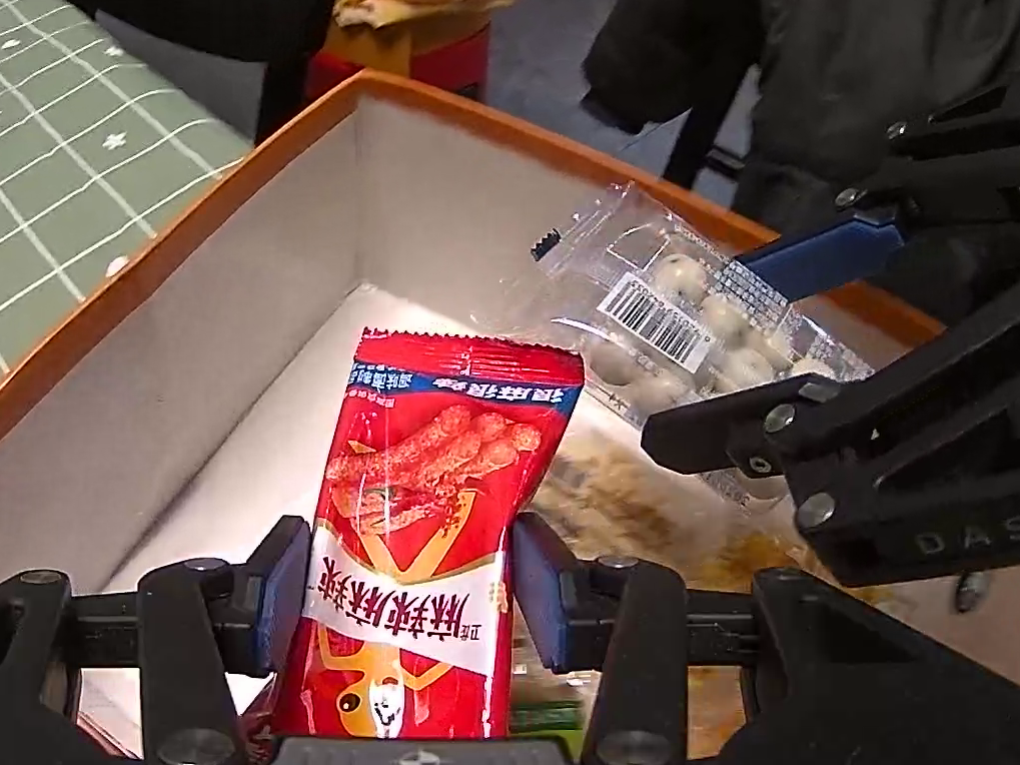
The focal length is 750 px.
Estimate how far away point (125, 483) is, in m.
0.232
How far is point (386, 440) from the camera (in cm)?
16.8
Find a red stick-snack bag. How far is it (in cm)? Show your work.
Pixel: (450, 429)
Opposite edges: (315, 519), (506, 561)
Size in pixels = √((506 − 315)² + (561 − 519)²) = 196 px
Real size ≈ 4.2 cm
Depth = focal length × real size / size in pixels = 750 × 4.2 / 196 = 16.1 cm
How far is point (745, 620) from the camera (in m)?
0.088
